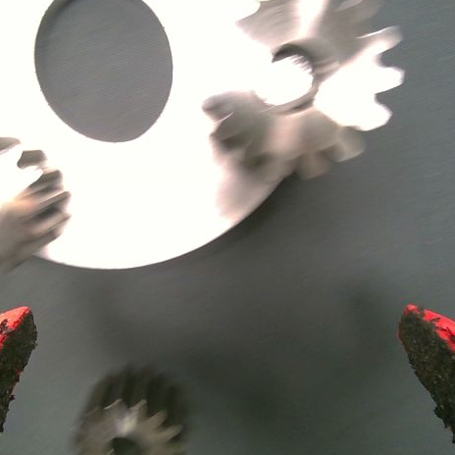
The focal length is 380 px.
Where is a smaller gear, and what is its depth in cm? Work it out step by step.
Position in the image: (134, 417)
Edge pixels: (83, 415), (184, 415)
Span in the image = 184 - 83 = 101 px
Real span ≈ 3.9 cm
Distance from the camera = focal length * real span / span in the image = 380 * 3.9 / 101 = 14.7 cm
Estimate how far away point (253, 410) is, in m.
0.151
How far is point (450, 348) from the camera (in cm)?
7.8
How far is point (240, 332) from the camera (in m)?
0.145
